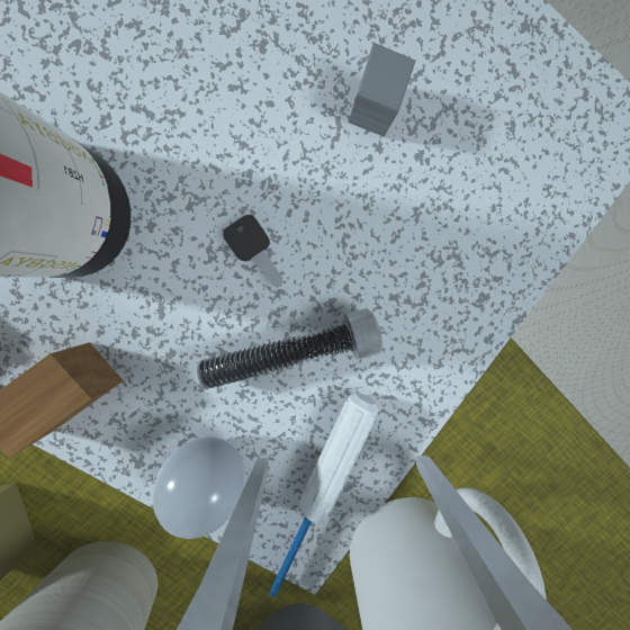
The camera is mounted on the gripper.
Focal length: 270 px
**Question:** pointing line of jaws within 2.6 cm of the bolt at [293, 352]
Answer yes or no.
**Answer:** no

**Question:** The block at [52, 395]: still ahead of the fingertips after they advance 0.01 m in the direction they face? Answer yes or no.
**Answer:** yes

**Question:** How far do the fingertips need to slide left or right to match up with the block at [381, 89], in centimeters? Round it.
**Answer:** 2 cm right

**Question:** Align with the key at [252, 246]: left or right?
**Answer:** left

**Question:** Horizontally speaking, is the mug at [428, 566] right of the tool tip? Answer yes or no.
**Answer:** yes

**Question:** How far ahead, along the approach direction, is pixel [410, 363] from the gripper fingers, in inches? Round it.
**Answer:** 2 in

